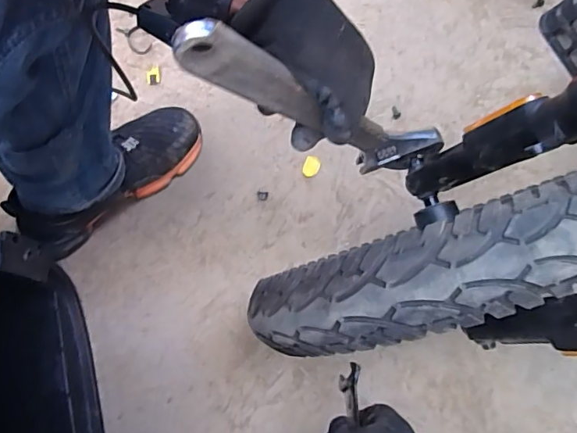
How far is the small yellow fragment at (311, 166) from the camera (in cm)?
70.3
